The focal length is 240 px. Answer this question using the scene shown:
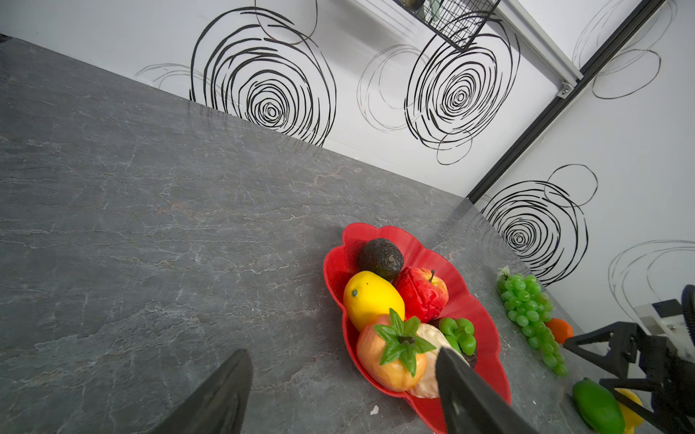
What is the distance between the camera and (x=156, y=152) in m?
0.344

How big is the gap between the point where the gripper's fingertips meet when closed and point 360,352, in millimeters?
124

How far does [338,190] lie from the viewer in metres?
0.504

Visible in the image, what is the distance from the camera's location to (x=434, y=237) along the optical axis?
0.557 metres

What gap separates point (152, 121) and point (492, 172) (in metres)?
0.965

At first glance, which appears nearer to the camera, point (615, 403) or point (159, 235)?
point (159, 235)

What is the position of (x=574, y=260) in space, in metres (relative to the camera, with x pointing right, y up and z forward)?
(0.622, -0.102, 0.658)

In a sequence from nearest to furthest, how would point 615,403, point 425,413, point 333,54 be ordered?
1. point 425,413
2. point 615,403
3. point 333,54

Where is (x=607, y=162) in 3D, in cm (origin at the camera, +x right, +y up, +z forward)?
(68.5, 14.3, 63.4)

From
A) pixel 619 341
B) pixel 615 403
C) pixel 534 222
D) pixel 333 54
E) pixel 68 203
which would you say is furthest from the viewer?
pixel 534 222

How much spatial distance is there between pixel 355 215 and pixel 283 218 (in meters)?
0.150

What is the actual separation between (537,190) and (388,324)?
812mm

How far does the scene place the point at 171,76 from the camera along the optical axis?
1.603 ft

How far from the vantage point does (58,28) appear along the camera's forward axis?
0.410m

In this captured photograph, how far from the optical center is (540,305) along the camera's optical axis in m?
0.450

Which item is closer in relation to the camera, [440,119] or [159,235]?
[159,235]

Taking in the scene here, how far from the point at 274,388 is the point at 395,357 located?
11.2cm

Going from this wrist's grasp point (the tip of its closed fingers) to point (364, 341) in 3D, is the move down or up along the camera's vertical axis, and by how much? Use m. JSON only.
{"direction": "down", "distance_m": 0.045}

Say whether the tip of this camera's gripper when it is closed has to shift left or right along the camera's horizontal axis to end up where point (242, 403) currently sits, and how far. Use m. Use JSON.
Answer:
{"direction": "left", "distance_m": 0.036}

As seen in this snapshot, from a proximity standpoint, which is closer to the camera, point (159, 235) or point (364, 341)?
point (364, 341)

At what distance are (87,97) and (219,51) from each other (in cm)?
23.5

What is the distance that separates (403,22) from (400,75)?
0.321 feet

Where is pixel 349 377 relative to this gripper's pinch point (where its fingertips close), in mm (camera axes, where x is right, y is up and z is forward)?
(5, -100, 156)

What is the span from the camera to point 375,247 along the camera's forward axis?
30.1 cm

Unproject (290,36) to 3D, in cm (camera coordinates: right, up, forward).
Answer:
(-11.4, 35.6, 50.2)

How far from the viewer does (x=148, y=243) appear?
0.822ft

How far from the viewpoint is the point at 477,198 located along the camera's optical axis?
2.998 ft
